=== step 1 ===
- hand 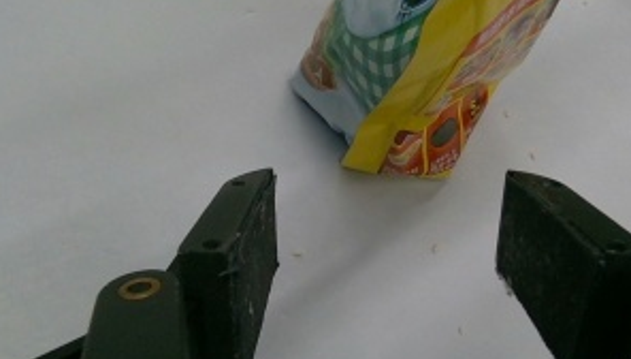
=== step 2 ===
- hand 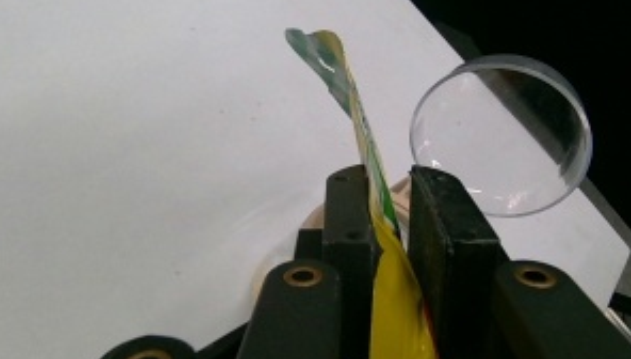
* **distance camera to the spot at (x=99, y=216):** 10.6 in
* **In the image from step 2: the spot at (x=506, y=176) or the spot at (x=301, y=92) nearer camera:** the spot at (x=506, y=176)
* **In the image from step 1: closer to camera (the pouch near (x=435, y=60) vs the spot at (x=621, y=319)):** the spot at (x=621, y=319)
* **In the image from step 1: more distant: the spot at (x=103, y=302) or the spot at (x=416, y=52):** the spot at (x=416, y=52)
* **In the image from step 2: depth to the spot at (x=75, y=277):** 9.9 in
